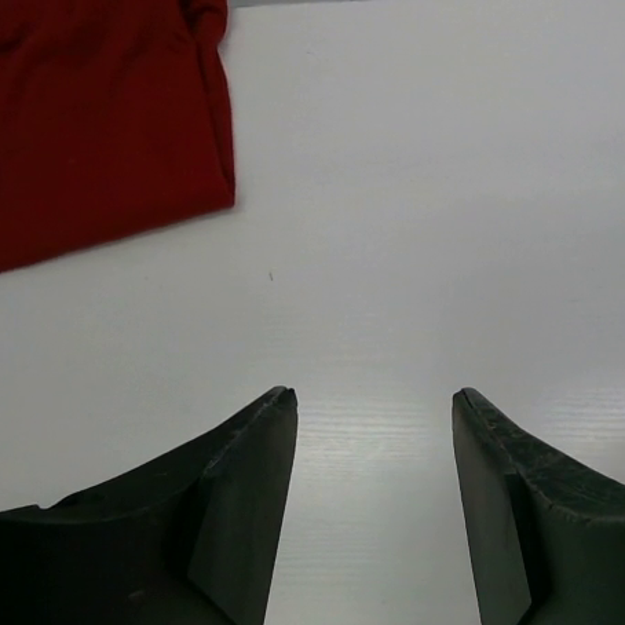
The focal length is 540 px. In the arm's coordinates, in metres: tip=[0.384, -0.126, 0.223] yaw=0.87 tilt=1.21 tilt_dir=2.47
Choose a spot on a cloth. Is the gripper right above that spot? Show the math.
Cloth: at (90, 117)
Spot straight below the gripper: (404, 463)
Error right in the image ≈ -0.231 m
Error up in the image ≈ 0.252 m
Image right, in the arm's axes = (cos(yaw), sin(yaw)) = (cos(0.87), sin(0.87)) = (0.645, 0.764)
Image up, in the arm's axes = (-sin(yaw), cos(yaw)) = (-0.764, 0.645)
Move = error right × image right + error up × image up = -0.231 × (0.645, 0.764) + 0.252 × (-0.764, 0.645) = (-0.342, -0.014) m
New position = tip + move = (0.384, -0.126) + (-0.342, -0.014) = (0.042, -0.140) m
Distance to move = √((-0.342)² + (-0.014)²) = 0.342 m
Lined up (within 0.02 m)? 0.342 ≥ 0.02, so no
